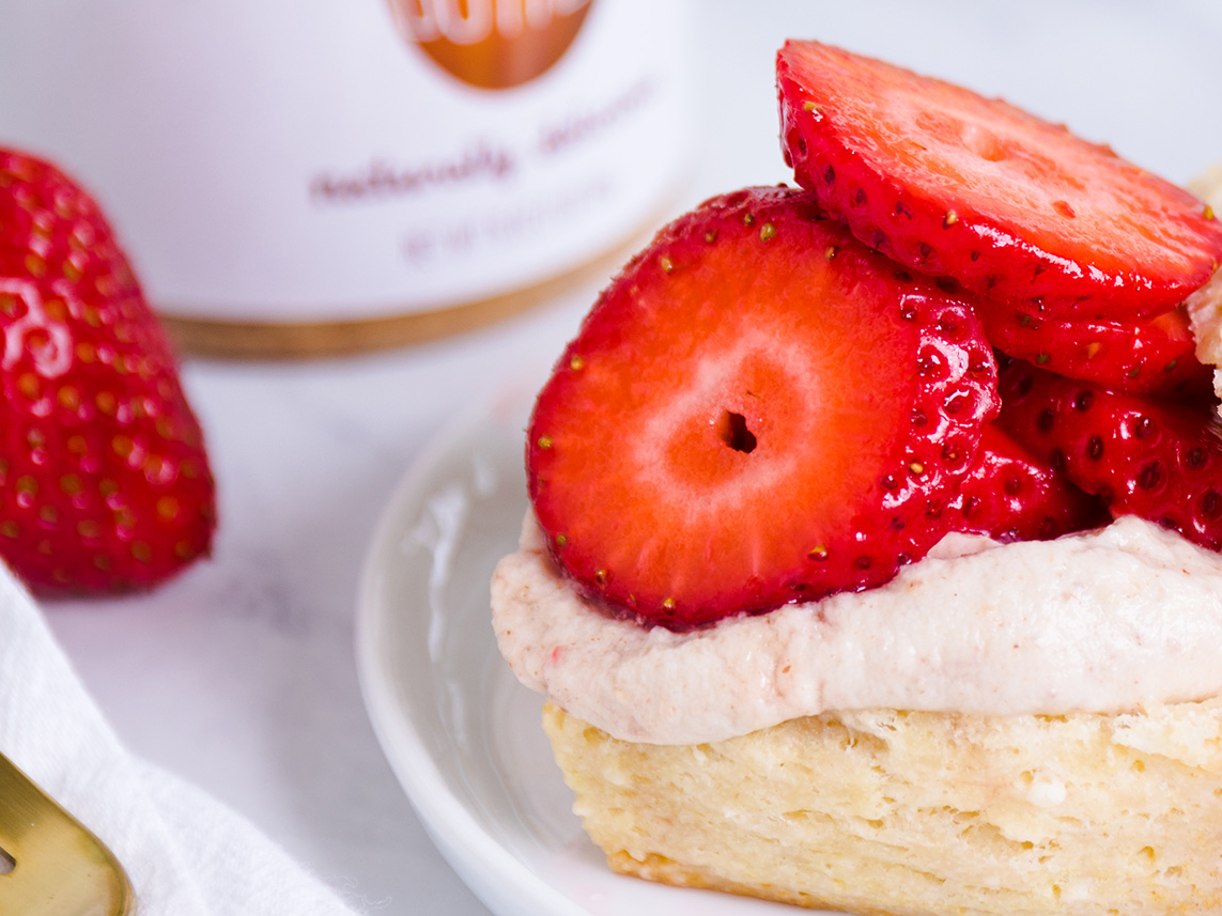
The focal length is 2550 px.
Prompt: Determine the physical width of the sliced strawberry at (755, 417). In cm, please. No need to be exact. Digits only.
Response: 4

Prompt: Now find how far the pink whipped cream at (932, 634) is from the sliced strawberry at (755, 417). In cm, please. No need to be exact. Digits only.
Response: 2

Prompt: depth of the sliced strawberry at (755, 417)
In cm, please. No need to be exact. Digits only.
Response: 20

